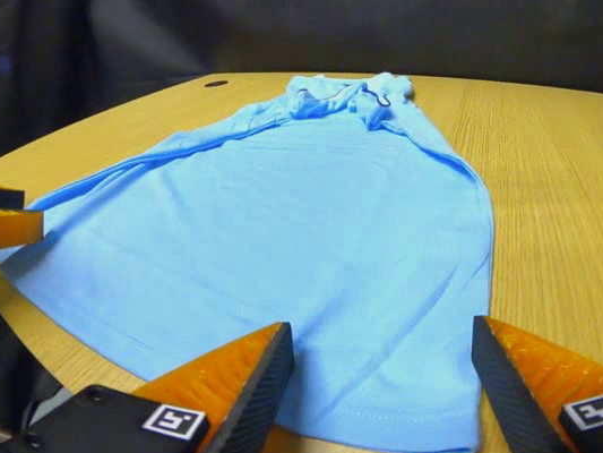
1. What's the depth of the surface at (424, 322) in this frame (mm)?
About 168mm.
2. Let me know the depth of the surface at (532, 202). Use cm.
About 23.0cm.
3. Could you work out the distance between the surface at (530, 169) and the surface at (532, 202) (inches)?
About 2.5in.
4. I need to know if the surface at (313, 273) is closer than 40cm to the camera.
Yes.
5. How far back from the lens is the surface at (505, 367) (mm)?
About 101mm.
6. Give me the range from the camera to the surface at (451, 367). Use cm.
About 14.2cm.
